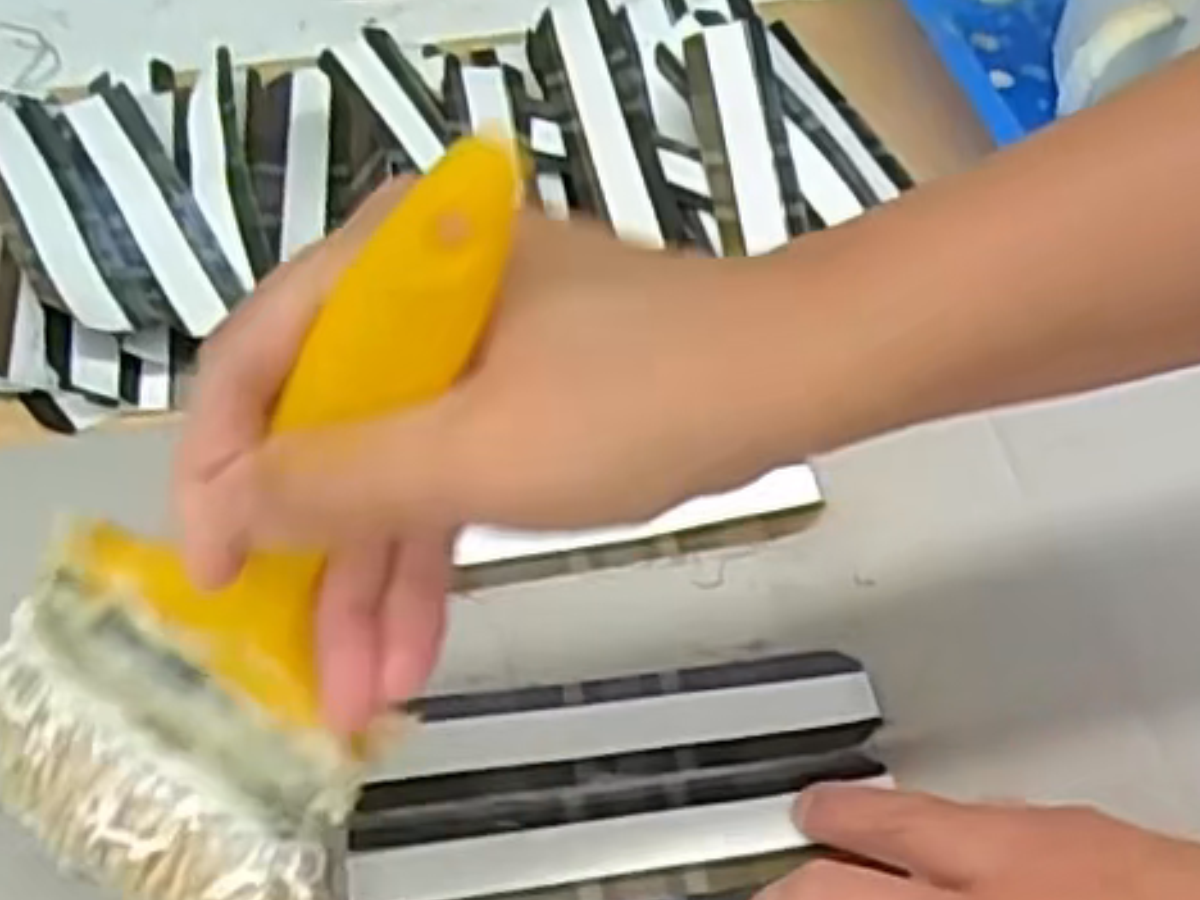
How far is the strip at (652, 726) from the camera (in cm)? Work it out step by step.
Edge pixels: (381, 755), (875, 694)
Physical size: about 13.7 cm
Apparent size = sqrt((875 - 381)^2 + (755 - 694)^2) = 498 px
Focal length: about 1490 px
Depth = focal length * physical size / apparent size = 1490 * 13.7 / 498 = 41.0 cm
